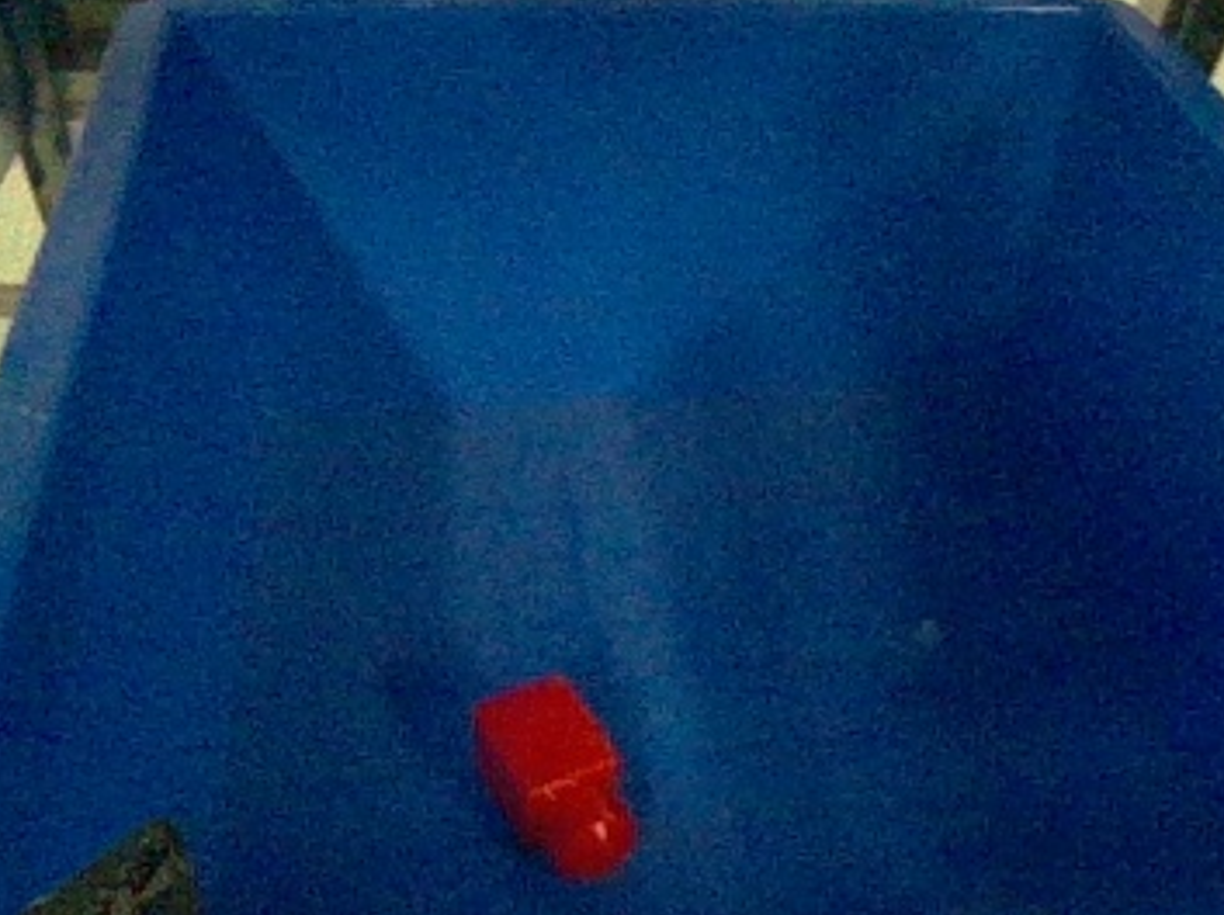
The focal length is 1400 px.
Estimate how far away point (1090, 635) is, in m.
0.50
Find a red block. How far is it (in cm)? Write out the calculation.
Pixel: (553, 771)
Edges: (510, 686), (605, 875)
Span in the image = √((605 − 510)² + (875 − 686)²) = 212 px
Real span ≈ 6.3 cm
Distance = focal length × real span / span in the image = 1400 × 6.3 / 212 = 41.6 cm
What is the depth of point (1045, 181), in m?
0.55
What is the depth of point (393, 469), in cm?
55.0
